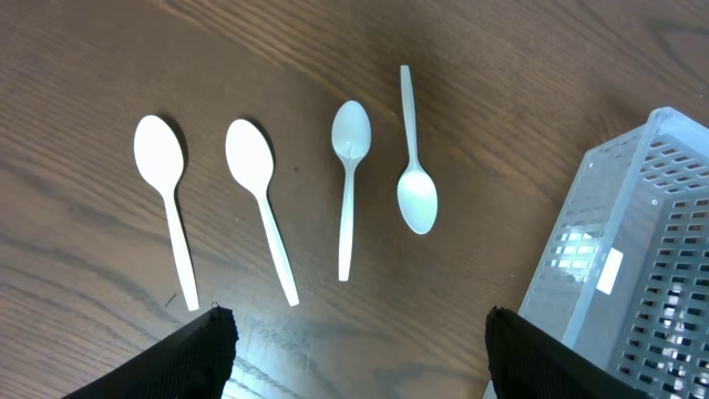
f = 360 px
- Would pulling the white container at pixel (616, 298) to the left bring it closer to the centre of the photo?
A: no
B: yes
- B: yes
- What sign is the white container at pixel (616, 298)'s horizontal offset from centre if rightward counts as positive, negative or positive?
A: positive
B: negative
- A: positive
